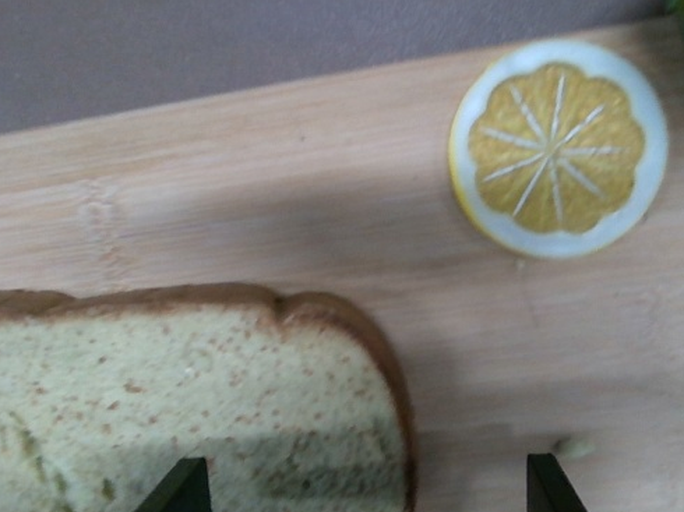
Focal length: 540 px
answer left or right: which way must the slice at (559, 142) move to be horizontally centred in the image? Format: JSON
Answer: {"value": "left"}
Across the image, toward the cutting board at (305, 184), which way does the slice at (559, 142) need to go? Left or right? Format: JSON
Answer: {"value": "left"}
